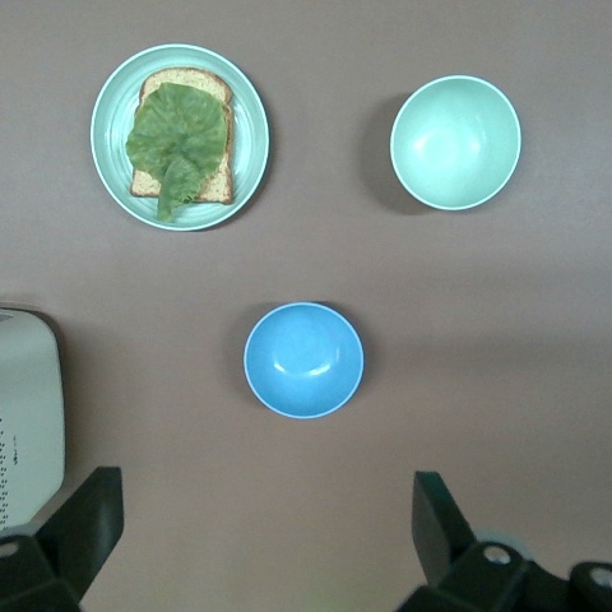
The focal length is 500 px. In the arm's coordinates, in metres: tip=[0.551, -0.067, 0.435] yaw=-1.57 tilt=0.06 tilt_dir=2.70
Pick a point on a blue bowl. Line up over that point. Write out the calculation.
Blue bowl: at (302, 349)
Spot straight below the gripper: (300, 313)
Error right in the image ~ 0.002 m
Error up in the image ~ -0.047 m
Image right, in the arm's axes = (cos(yaw), sin(yaw)) = (cos(-1.57), sin(-1.57)) = (0.001, -1.000)
Image up, in the arm's axes = (-sin(yaw), cos(yaw)) = (1.000, 0.001)
Move = error right * image right + error up * image up = 0.002 * (0.001, -1.000) + (-0.047) * (1.000, 0.001) = (-0.047, -0.002) m
New position = tip + move = (0.551, -0.067) + (-0.047, -0.002) = (0.504, -0.069) m
Distance to move = sqrt((-0.047)**2 + (-0.002)**2) = 0.047 m
Lined up to begin with (within 0.02 m)? 0.047 >= 0.02, so no
